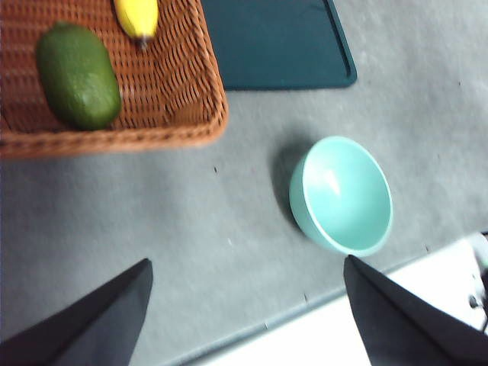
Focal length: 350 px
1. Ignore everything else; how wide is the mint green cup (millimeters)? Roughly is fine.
Measured across, the mint green cup comes to 118 mm.
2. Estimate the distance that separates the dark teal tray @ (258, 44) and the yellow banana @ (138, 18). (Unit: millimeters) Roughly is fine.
The dark teal tray @ (258, 44) and the yellow banana @ (138, 18) are 157 mm apart.
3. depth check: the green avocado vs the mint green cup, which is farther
Of the green avocado and the mint green cup, the camera is farther from the mint green cup.
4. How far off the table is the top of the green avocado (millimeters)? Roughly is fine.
Measured up from the table, the highest point of the green avocado is at 60 mm.
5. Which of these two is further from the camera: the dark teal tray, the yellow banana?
In this photo, of the dark teal tray and the yellow banana, the more distant one is the dark teal tray.
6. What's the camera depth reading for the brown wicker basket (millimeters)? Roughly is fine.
The depth at the brown wicker basket is 321 mm.
